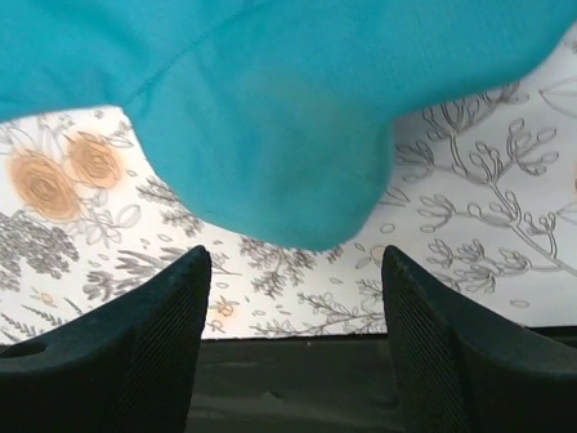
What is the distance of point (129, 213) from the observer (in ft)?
0.817

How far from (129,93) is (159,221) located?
0.239ft

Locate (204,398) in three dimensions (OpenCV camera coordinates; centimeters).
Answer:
(-5.3, 11.4, 32.4)

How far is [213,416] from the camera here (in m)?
0.333

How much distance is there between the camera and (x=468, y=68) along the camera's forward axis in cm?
12.9

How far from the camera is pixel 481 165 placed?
0.574 ft

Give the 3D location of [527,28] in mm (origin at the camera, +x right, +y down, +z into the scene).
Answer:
(59, -46, 120)

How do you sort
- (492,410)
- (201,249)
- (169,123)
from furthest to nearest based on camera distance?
(169,123) > (201,249) > (492,410)

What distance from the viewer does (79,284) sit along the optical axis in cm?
29.8

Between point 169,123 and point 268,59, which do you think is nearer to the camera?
point 268,59

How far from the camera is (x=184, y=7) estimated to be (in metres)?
0.168

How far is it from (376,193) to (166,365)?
92mm

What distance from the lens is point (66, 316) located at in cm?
32.3

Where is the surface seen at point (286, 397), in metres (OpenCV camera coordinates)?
(-0.001, 0.103, 0.293)

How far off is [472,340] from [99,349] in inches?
2.25

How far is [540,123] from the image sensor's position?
160 millimetres

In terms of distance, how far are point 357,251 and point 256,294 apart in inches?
2.46

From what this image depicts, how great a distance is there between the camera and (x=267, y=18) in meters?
0.151

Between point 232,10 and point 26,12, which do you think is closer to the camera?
point 232,10

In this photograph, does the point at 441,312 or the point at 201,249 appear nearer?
the point at 441,312

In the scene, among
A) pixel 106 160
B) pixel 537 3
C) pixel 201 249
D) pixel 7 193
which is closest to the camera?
pixel 537 3

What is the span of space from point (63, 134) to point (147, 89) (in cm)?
7.0
